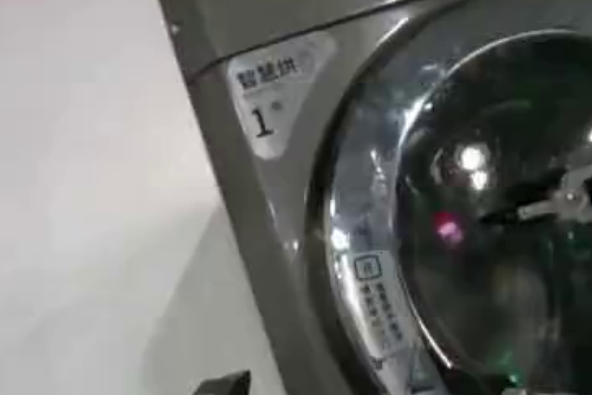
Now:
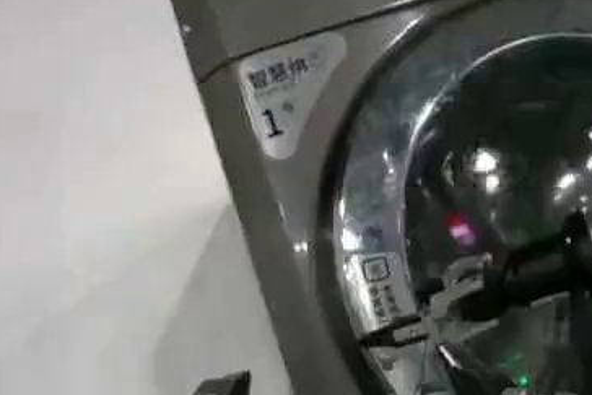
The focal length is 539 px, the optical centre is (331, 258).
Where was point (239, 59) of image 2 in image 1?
[228, 59]
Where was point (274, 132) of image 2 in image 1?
[262, 132]
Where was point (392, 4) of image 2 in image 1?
[382, 2]
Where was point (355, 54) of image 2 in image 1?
[344, 53]
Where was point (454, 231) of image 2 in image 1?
[442, 230]
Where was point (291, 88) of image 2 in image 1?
[280, 88]
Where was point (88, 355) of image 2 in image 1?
[80, 357]
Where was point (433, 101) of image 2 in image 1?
[423, 98]
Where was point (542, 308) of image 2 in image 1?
[534, 304]
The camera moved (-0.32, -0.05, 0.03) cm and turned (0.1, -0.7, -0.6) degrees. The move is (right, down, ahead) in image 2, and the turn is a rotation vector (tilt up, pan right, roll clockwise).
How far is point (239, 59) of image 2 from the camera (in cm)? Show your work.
Same point in image 1: (228, 59)
Lens distortion: small
Corrected for the turn = (228, 59) rotated by (-0.1, 0.7, 0.6) degrees = (237, 59)
Disparity in x = 237 - 239 = -2 px, too small to triangulate
Estimated depth: about 60.7 cm
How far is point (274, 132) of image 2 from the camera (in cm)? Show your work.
Same point in image 1: (262, 132)
Lens distortion: small
Corrected for the turn = (262, 132) rotated by (-0.1, 0.7, 0.6) degrees = (270, 132)
Disparity in x = 270 - 274 = -4 px, too small to triangulate
Estimated depth: about 59.1 cm
